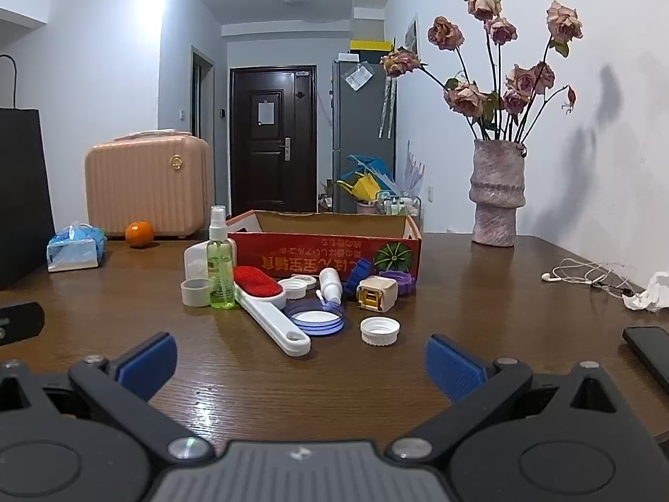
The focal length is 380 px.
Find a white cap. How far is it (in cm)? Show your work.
Pixel: (217, 213)
Endpoints: (218, 205), (218, 241)
Apparent size = 241 - 205 = 36 px
Real size: about 4.3 cm
Depth = focal length * real size / apparent size = 380 * 4.3 / 36 = 45.4 cm
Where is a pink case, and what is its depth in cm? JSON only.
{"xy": [146, 176], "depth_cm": 81.6}
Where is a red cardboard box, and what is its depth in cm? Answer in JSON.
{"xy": [282, 243], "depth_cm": 57.9}
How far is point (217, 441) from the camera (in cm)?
24.0
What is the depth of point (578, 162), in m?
0.706
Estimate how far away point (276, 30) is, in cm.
439.7
